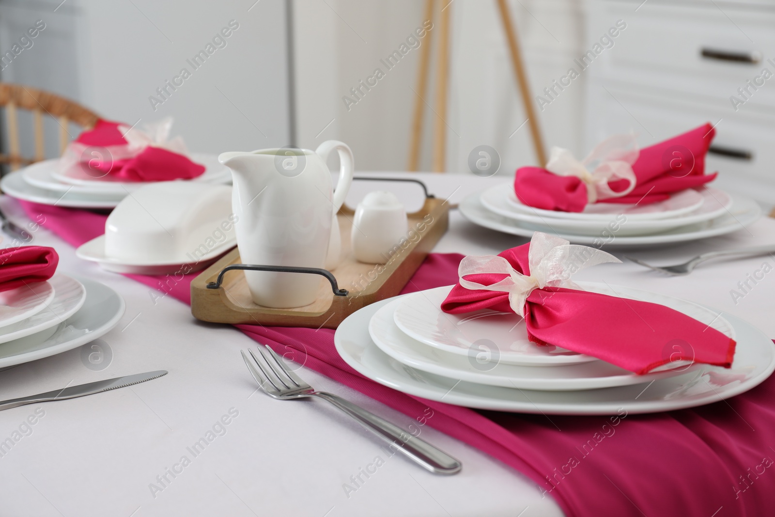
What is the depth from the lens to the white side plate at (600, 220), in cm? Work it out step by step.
Opposite edges: (481, 203), (729, 207)
True size across the view ≈ 33.8 cm
Size in pixels = sqrt((729 - 481)^2 + (207 - 203)^2) = 248 px
Focal length ≈ 710 px
Distance = focal length * true size / size in pixels = 710 * 33.8 / 248 = 96.8 cm
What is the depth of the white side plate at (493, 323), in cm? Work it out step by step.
Opposite edges: (415, 293), (581, 363)
True size across the view ≈ 15.1 cm
Size in pixels = sqrt((581 - 415)^2 + (363 - 293)^2) = 180 px
Distance = focal length * true size / size in pixels = 710 * 15.1 / 180 = 59.6 cm
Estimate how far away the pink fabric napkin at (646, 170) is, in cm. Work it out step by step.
Opposite edges: (513, 184), (715, 135)
True size across the view ≈ 29.8 cm
Size in pixels = sqrt((715 - 513)^2 + (184 - 135)^2) = 208 px
Distance = focal length * true size / size in pixels = 710 * 29.8 / 208 = 101.7 cm
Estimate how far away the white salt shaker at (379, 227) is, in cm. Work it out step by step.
Opposite edges: (379, 190), (379, 263)
True size across the view ≈ 9.4 cm
Size in pixels = 263 - 190 = 73 px
Distance = focal length * true size / size in pixels = 710 * 9.4 / 73 = 91.4 cm
